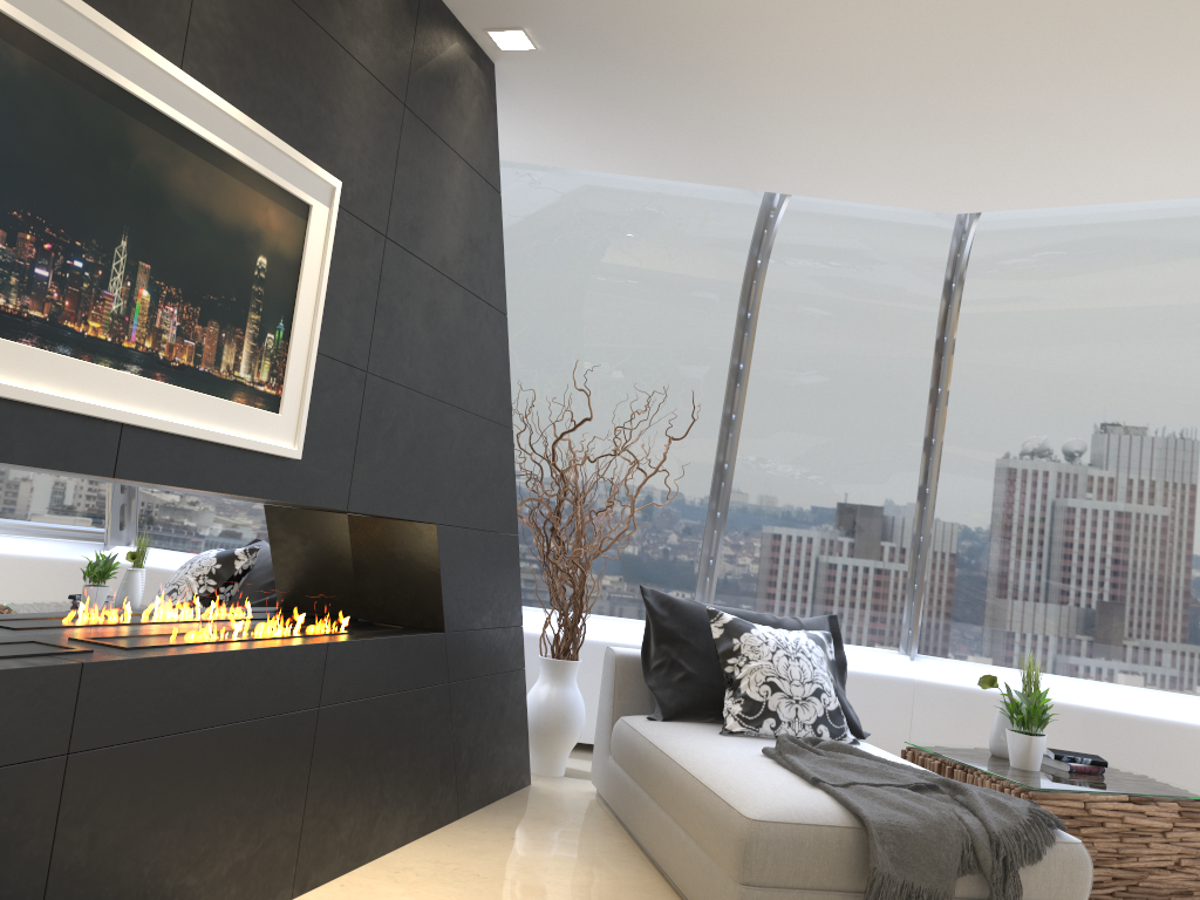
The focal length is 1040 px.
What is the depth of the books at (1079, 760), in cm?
462.6
